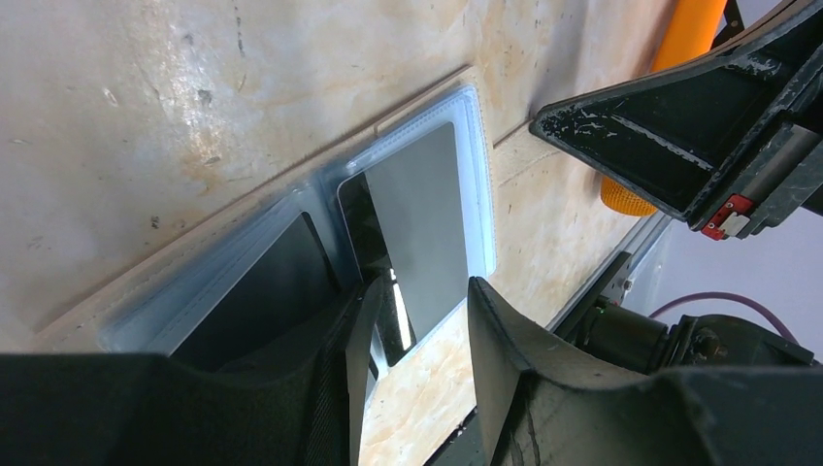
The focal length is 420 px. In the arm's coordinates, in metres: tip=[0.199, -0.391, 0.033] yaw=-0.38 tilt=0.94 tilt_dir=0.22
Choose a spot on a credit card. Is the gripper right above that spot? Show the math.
Credit card: at (417, 223)
Going straight down, the gripper lands at: (382, 271)
Gap right in the picture ≈ 0.020 m
Gap up in the picture ≈ 0.013 m
Picture right, in the arm's axes = (cos(yaw), sin(yaw)) = (cos(-0.38), sin(-0.38)) = (0.929, -0.371)
Picture up, in the arm's axes = (-sin(yaw), cos(yaw)) = (0.371, 0.929)
Move = gap right · picture right + gap up · picture up = 0.020 · (0.929, -0.371) + 0.013 · (0.371, 0.929) = (0.023, 0.005) m
Goal = tip + move = (0.199, -0.391) + (0.023, 0.005) = (0.222, -0.386) m
Length of the move = √(0.023² + 0.005²) = 0.024 m
Lined up (within 0.02 m)? 0.024 ≥ 0.02, so no
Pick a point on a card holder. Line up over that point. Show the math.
Card holder: at (482, 194)
Going straight down, the gripper lands at: (382, 271)
Gap right in the picture ≈ 0.064 m
Gap up in the picture ≈ 0.016 m
Picture right, in the arm's axes = (cos(yaw), sin(yaw)) = (cos(-0.38), sin(-0.38)) = (0.929, -0.371)
Picture up, in the arm's axes = (-sin(yaw), cos(yaw)) = (0.371, 0.929)
Move = gap right · picture right + gap up · picture up = 0.064 · (0.929, -0.371) + 0.016 · (0.371, 0.929) = (0.065, -0.009) m
Goal = tip + move = (0.199, -0.391) + (0.065, -0.009) = (0.264, -0.400) m
Length of the move = √(0.065² + (-0.009)²) = 0.066 m
Lined up before the move (within 0.02 m)? 0.066 ≥ 0.02, so no
